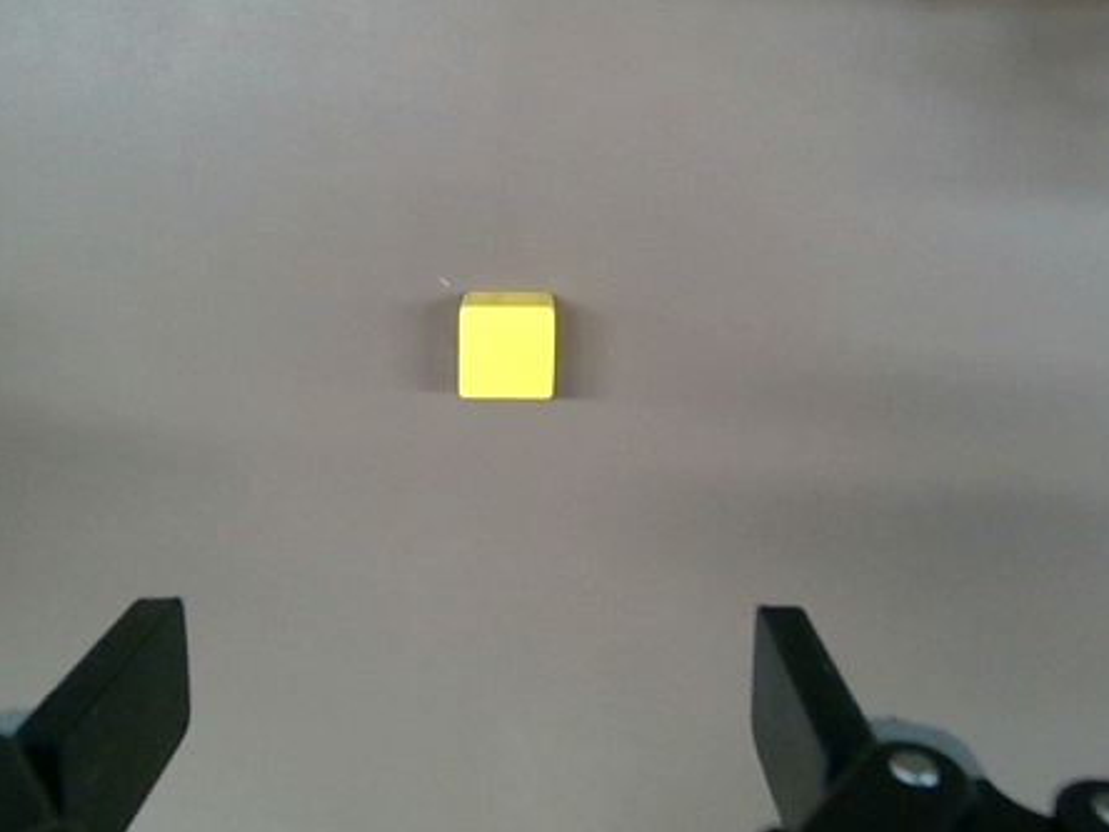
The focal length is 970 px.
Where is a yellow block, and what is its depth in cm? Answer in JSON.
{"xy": [505, 326], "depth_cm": 50.3}
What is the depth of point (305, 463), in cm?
56.9
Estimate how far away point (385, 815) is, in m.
0.602
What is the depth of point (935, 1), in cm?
52.2
